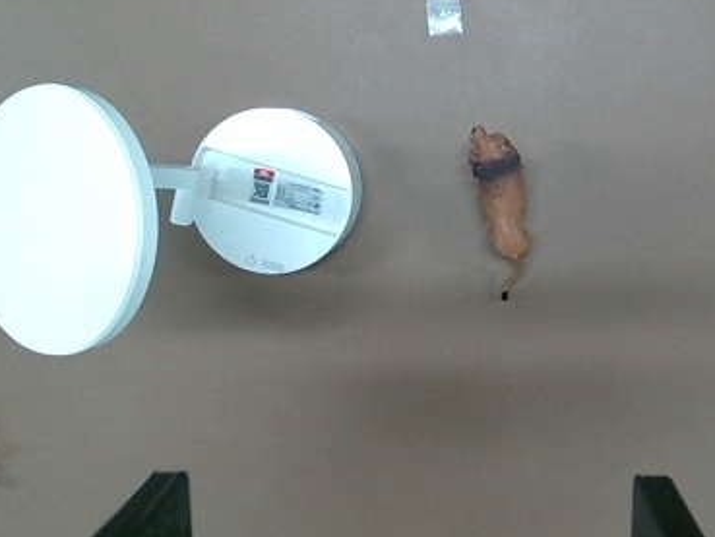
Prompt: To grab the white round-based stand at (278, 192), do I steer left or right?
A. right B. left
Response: B

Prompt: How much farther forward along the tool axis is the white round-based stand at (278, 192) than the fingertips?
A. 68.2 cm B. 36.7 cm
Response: B

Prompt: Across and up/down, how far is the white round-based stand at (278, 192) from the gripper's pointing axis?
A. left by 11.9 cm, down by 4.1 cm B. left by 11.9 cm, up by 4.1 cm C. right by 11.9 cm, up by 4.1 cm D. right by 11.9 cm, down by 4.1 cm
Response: B

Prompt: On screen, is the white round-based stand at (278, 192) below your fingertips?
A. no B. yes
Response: A

